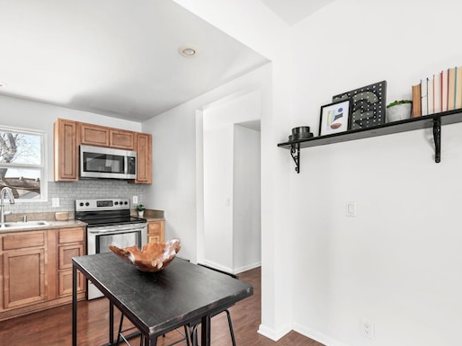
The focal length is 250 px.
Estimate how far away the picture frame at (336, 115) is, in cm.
203.0
